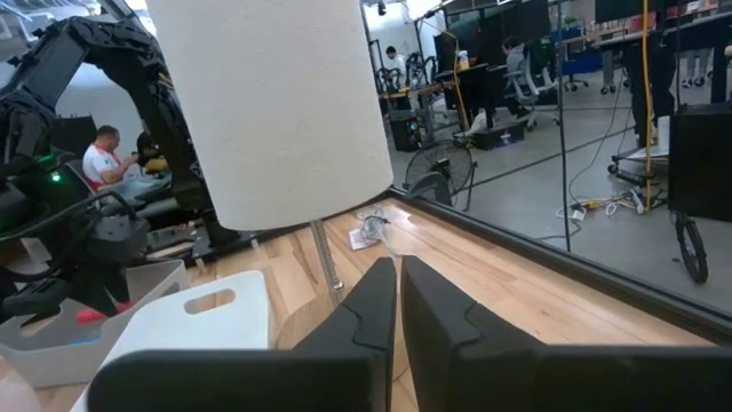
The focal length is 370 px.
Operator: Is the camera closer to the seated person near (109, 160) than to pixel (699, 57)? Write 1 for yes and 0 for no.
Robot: 0
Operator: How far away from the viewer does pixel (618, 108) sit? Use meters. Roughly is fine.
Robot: ~4.6 m
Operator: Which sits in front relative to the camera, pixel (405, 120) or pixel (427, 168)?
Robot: Pixel (427, 168)
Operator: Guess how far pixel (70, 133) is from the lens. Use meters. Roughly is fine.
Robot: ~4.8 m
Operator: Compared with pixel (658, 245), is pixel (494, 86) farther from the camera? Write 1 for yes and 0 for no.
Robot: 1
